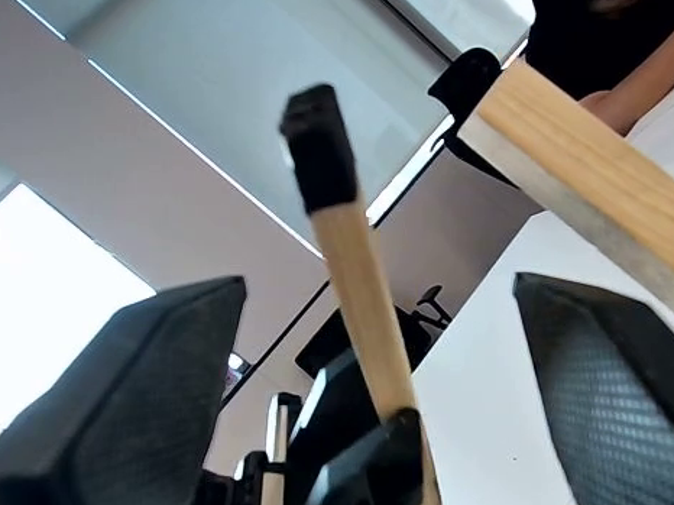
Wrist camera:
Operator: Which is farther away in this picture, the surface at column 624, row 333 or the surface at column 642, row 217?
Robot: The surface at column 642, row 217, I'd say.
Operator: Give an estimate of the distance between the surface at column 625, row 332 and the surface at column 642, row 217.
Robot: It comes to 4.5 inches.
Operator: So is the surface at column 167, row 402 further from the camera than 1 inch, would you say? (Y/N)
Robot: Y
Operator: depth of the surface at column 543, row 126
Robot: Maybe 6.4 inches.
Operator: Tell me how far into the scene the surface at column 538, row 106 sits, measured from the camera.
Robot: It's roughly 6.5 inches from the lens.
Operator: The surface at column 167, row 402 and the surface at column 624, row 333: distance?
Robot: Around 2.8 inches, point to point.
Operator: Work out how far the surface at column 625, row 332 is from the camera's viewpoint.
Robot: It's 2.5 inches away.
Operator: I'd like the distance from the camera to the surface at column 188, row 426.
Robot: Somewhere near 3.0 inches.
